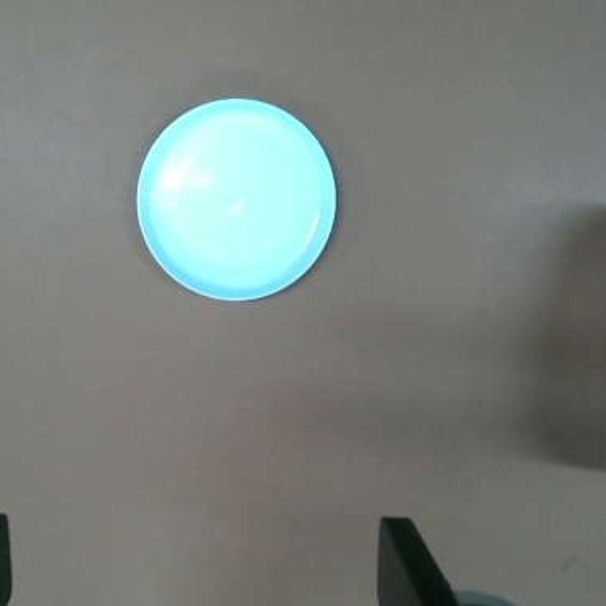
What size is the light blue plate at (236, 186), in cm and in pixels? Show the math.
Real size: about 18.5 cm
Edges: (236, 99), (236, 299)
Size in pixels = 299 - 99 = 200 px
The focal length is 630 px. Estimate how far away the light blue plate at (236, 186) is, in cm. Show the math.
Depth = focal length * real size / size in pixels = 630 * 18.5 / 200 = 58.3 cm
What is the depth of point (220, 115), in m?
0.58
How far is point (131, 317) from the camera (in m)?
0.62
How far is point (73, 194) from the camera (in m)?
0.61
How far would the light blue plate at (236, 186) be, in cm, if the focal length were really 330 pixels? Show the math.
Depth = focal length * real size / size in pixels = 330 * 18.5 / 200 = 30.5 cm
